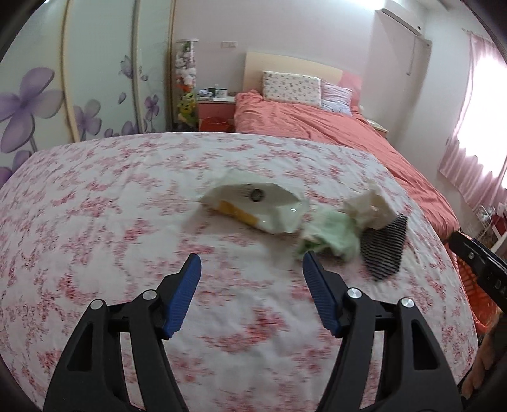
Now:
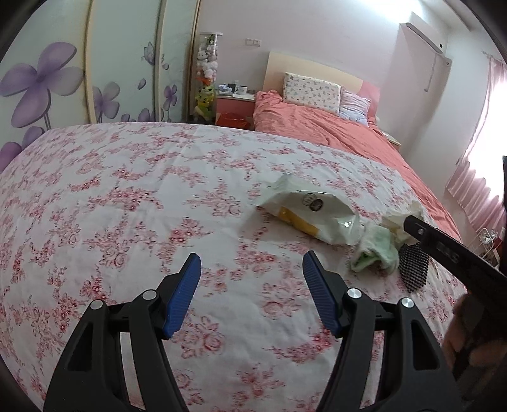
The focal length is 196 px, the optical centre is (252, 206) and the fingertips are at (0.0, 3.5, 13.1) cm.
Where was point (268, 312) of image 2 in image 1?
[201, 301]
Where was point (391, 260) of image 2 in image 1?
[345, 247]
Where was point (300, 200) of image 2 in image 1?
[238, 192]
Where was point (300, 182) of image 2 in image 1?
[244, 175]
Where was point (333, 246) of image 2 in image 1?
[278, 235]
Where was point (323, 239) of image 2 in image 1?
[264, 229]
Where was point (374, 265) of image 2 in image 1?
[326, 253]
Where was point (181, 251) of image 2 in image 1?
[131, 248]
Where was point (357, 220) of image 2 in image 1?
[305, 207]
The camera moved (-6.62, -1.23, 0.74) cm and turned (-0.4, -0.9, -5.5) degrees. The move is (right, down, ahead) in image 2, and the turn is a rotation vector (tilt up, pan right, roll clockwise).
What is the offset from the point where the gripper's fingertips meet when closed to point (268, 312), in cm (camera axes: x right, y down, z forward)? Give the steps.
Match in image 1: (201, 301)
Lens distortion: too large to triangulate
Estimated depth ~ 15.3 cm
Right of the camera ~ 1.4 cm
Down from the camera ~ 9.2 cm
Offset = (right, down, depth) - fingertips = (1.4, 9.2, 15.3) - (0.0, 3.5, 13.1) = (1.4, 5.7, 2.2) cm
Between the fingers? no
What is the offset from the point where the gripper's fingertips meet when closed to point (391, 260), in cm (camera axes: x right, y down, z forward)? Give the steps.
Match in image 1: (345, 247)
Lens distortion: too large to triangulate
Estimated depth ~ 18.3 cm
Right of the camera ~ 16.6 cm
Down from the camera ~ 6.5 cm
Offset = (right, down, depth) - fingertips = (16.6, 6.5, 18.3) - (0.0, 3.5, 13.1) = (16.6, 3.0, 5.2) cm
Between the fingers? no
